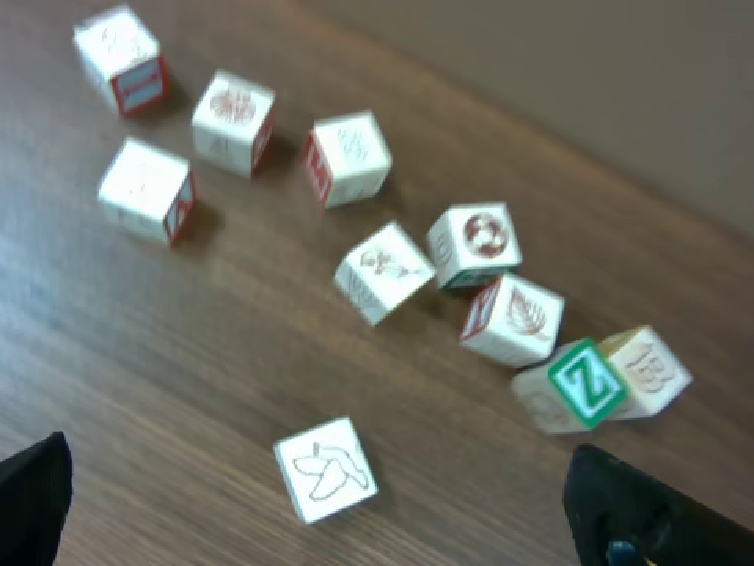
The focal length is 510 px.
the baseball cube @ (347, 158) sideways correction (centimeters; use signs: + is right):
1.2
the baseball cube @ (347, 158) vert. offset from the gripper axis, wrist cam (centimeters; use signs: + is up):
2.4
